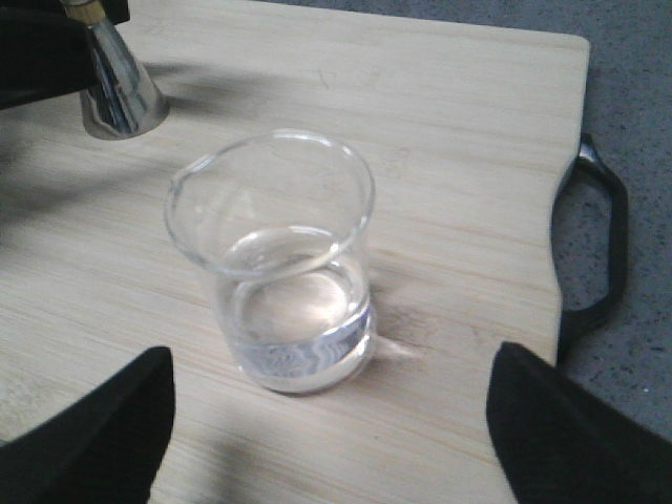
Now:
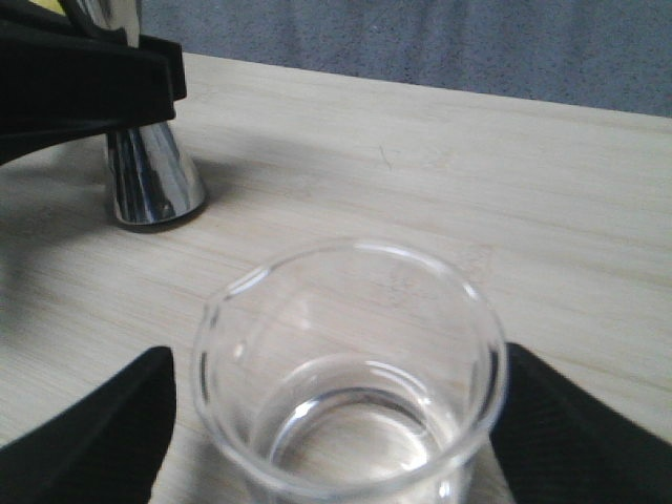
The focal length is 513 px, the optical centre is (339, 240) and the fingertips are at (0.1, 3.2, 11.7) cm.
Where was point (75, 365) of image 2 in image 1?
[69, 258]
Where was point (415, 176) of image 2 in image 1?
[348, 95]
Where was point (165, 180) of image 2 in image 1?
[130, 102]
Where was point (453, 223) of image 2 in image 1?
[378, 132]
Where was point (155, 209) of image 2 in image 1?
[126, 125]
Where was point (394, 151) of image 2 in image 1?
[330, 73]
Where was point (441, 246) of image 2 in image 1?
[367, 151]
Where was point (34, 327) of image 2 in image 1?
[28, 232]
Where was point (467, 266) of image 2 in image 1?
[388, 165]
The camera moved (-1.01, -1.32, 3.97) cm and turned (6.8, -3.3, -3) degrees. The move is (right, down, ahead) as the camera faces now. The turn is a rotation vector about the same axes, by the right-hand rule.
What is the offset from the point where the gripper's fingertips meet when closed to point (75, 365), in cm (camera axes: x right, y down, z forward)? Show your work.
Same point in image 1: (69, 258)
Lens distortion: small
Without the rotation = (69, 258) rotated by (-6.8, 3.3, 3) degrees = (101, 305)
Shift in y = 305 - 365 = -60 px
Pixels from centre = 305 - 240 = 65 px
Depth = (focal length * move down - pixels from centre * move ahead) / shift = (513 * (-1.32) - 65 * 3.97) / (-60) = (-677.16 - 258.05) / (-60) = -935.21 / (-60) = 15.6 cm
Right of the camera = (x - centre x) * depth / focal length = (75 - 339) * 15.6 / 513 = -8.0 cm
Down from the camera = (y - centre y) * depth / focal length = (365 - 240) * 15.6 / 513 = 3.8 cm
From the fingertips = (right, down, depth) - fingertips = (-8.0, 3.8, 15.6) - (0.1, 3.2, 11.7) = (-8.1, 0.6, 3.9) cm
Would closing now pinch that exact spot? no
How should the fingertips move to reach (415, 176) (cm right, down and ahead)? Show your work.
Same point in image 1: (348, 95)
Lens distortion: small
Without the rotation = (348, 95) rotated by (-6.8, 3.3, 3) degrees = (383, 160)
Shift in x = 383 - 415 = -32 px
Pixels from centre = 383 - 339 = 44 px
Depth = (focal length * move right - pixels from centre * move ahead) / shift = (513 * (-1.01) - 44 * 3.97) / (-32) = (-518.13 - 174.68) / (-32) = -692.81 / (-32) = 21.7 cm
Right of the camera = (x - centre x) * depth / focal length = (415 - 339) * 21.7 / 513 = 3.2 cm
Down from the camera = (y - centre y) * depth / focal length = (176 - 240) * 21.7 / 513 = -2.7 cm
From the fingertips = (right, down, depth) - fingertips = (3.2, -2.7, 21.7) - (0.1, 3.2, 11.7) = (3.1, -5.9, 10.0) cm
Would closing now pinch that exact spot? no
